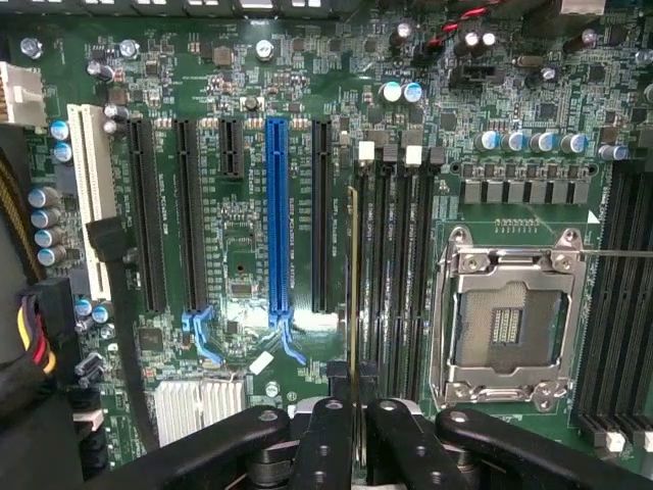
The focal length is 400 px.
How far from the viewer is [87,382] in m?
0.198

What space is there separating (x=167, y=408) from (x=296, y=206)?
0.404 feet

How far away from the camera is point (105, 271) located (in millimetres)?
181

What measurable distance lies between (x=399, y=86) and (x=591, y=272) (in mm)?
135

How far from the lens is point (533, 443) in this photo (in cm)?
8.7

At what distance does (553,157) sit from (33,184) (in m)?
0.245

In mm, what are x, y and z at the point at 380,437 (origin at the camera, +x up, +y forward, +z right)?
(-45, 95, 13)

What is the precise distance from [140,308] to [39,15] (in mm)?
137

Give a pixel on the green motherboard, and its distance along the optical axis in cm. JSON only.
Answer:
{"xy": [245, 225], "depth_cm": 19.3}

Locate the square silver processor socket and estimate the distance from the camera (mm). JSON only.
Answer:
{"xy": [507, 322], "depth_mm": 205}

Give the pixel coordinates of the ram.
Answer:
[353,276]

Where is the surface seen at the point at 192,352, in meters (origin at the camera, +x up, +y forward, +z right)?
(-0.053, 0.208, -0.069)

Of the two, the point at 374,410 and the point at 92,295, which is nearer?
the point at 374,410

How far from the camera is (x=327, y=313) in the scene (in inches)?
8.03

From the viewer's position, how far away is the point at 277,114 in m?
0.182

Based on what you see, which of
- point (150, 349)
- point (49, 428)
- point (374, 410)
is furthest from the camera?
point (150, 349)

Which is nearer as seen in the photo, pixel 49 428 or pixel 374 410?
pixel 374 410

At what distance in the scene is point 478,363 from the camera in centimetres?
20.9

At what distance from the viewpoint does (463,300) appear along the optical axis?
0.202m

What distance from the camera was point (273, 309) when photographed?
19.2cm
